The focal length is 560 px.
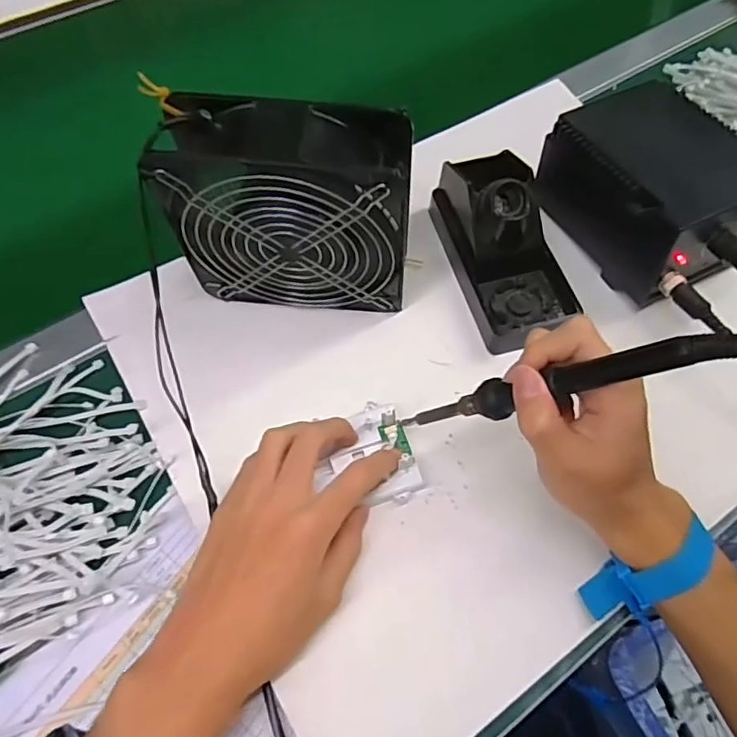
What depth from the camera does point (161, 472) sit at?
0.373 metres

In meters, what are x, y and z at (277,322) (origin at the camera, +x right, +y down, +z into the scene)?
(-0.071, -0.038, 0.445)

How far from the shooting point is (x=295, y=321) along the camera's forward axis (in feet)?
1.456

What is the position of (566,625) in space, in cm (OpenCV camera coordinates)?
(11.5, 14.7, 32.6)

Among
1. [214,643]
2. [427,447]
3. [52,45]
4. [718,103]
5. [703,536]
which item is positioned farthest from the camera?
[52,45]

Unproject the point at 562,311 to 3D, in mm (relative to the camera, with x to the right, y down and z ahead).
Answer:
(147, -44, 413)

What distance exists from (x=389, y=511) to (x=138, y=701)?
16.1 cm

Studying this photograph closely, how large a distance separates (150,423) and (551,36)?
0.982 metres

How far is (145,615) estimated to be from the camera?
340mm

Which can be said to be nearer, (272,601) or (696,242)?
(272,601)

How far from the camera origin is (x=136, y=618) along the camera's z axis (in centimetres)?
33.9

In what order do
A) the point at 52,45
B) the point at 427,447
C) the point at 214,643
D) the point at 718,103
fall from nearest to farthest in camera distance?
the point at 214,643 < the point at 427,447 < the point at 718,103 < the point at 52,45

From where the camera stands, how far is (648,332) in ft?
1.337

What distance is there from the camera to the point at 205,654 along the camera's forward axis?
27.4 cm

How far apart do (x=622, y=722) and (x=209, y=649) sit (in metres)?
0.357

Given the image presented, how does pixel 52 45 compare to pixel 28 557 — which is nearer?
pixel 28 557

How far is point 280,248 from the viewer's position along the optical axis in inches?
14.28

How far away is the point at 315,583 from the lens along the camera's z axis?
0.960 feet

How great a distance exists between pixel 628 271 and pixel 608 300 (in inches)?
1.15

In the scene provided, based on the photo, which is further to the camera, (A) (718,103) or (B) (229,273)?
(A) (718,103)

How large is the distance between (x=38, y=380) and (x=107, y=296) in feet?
0.246

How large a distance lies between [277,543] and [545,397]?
151 mm

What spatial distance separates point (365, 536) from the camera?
1.148 ft
